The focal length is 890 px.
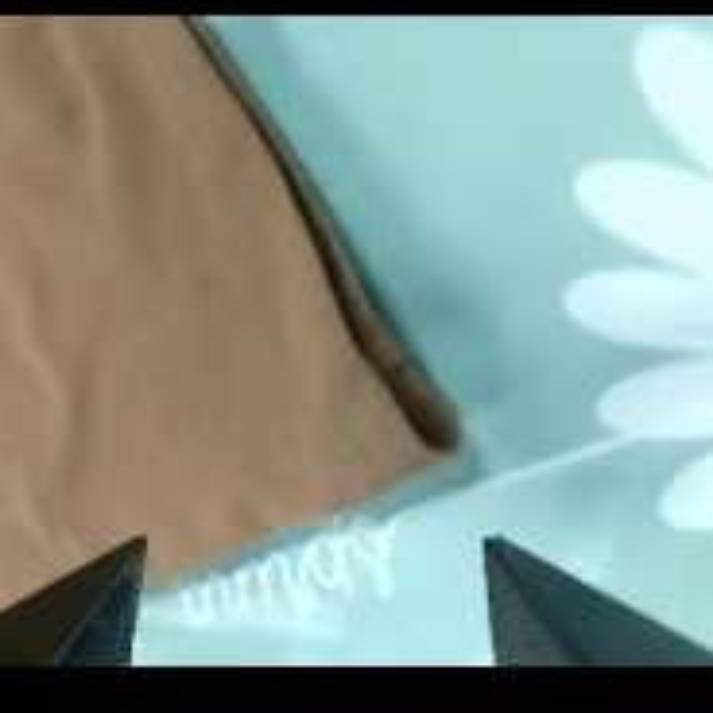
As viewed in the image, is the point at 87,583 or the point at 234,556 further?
the point at 234,556

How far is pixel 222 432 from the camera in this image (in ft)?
0.78

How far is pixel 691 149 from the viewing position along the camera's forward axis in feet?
0.48

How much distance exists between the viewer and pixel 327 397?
211mm

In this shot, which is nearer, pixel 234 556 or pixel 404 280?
pixel 404 280

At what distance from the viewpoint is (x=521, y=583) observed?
17.2cm

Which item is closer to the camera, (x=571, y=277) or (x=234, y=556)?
(x=571, y=277)

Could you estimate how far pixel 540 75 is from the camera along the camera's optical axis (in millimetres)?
154

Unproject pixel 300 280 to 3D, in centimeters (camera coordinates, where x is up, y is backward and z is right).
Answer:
(1.7, -20.1, -1.3)

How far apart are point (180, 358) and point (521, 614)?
11.3 cm

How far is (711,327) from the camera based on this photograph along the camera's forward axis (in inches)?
6.09

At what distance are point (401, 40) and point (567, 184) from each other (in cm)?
4.0

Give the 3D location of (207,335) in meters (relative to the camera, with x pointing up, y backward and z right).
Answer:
(0.005, -0.226, -0.038)

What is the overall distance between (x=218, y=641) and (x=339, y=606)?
0.204 feet

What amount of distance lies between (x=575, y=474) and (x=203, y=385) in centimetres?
10.2

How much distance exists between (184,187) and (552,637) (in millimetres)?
128

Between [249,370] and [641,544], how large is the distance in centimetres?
10.0

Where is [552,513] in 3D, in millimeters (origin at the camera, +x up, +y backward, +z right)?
(-33, -189, 41)

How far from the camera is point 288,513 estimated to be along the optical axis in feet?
0.78

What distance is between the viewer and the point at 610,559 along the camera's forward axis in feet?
0.61

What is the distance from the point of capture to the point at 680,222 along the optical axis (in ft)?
0.49
